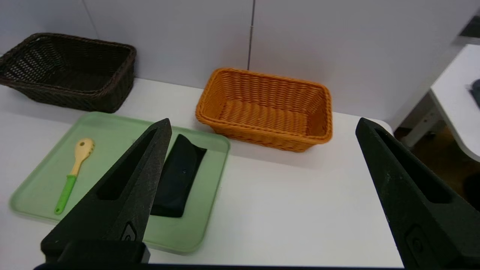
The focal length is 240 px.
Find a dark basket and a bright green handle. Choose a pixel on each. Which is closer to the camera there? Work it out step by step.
Dark basket: at (70, 71), depth ~ 69.0 cm
Bright green handle: at (70, 177), depth ~ 48.1 cm
Comparison: 48.1 < 69.0
Closer: bright green handle
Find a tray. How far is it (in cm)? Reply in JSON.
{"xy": [174, 234], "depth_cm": 43.2}
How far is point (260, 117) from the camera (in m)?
0.62
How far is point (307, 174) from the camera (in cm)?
52.5
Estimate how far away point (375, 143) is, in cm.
10.1
